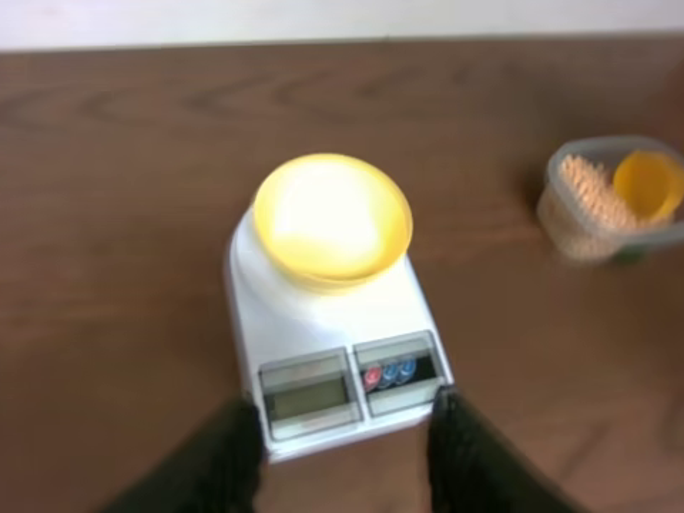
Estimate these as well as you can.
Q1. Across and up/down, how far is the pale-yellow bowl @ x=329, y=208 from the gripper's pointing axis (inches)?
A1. Left: 0.6 in / down: 2.5 in

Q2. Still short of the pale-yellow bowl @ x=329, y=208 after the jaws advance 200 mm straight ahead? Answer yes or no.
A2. Yes

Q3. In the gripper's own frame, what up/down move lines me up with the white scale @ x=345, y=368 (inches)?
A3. Down: 6.2 in

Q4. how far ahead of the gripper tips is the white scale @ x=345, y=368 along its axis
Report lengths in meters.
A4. 0.207 m

